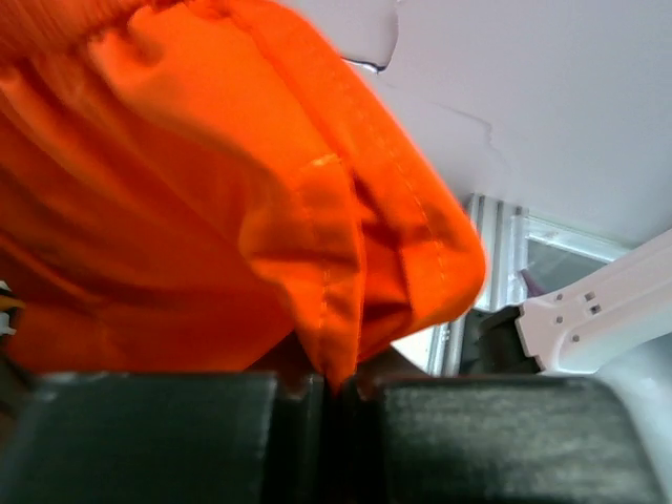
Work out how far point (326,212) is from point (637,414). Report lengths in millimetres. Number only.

551

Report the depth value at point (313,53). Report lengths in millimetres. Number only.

102

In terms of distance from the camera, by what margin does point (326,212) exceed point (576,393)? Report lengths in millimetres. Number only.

60

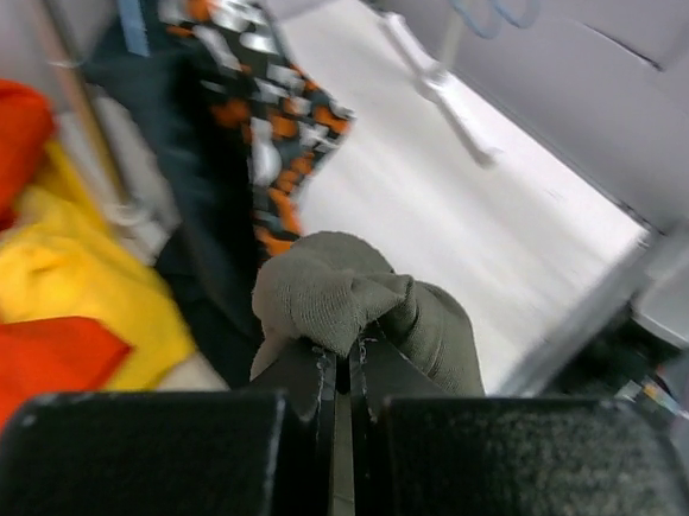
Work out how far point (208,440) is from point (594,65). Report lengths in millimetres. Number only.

835

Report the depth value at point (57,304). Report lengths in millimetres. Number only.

469

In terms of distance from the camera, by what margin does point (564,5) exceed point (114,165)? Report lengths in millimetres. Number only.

134

